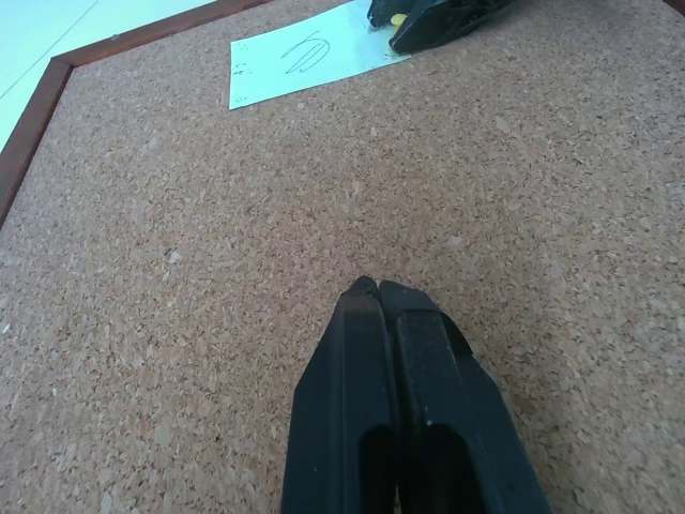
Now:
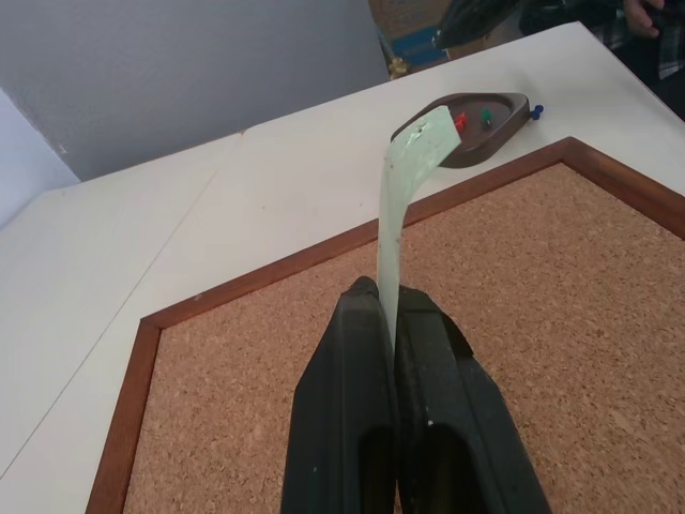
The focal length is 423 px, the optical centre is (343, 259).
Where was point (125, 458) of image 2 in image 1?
[21, 168]
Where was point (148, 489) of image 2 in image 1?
[41, 191]
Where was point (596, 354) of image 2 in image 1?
[501, 78]
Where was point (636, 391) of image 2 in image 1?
[527, 105]
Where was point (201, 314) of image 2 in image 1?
[118, 54]
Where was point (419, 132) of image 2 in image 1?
moved
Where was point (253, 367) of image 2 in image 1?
[161, 95]
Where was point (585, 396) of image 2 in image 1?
[477, 110]
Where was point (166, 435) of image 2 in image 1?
[65, 150]
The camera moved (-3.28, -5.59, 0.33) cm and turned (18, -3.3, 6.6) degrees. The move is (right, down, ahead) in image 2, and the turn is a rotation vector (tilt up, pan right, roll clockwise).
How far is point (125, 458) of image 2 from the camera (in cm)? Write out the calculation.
In image 1: (21, 168)
Lens distortion: too large to triangulate
Depth ≈ 18.8 cm
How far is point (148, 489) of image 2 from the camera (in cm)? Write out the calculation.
In image 1: (41, 191)
Lens distortion: small
With the camera's turn undone = (41, 191) rotated by (-18, 3.3, -6.6) degrees = (75, 358)
Parallax in y = 358 − 489 = -131 px
Pixels from centre = 358 − 259 = 99 px
Depth = (focal length × move down − pixels from centre × move ahead) ÷ parallax = (423 × (-5.59) − 99 × 0.33) ÷ (-131) = (-2364.57 − 32.67) ÷ (-131) = -2397.24 ÷ (-131) = 18.3 cm
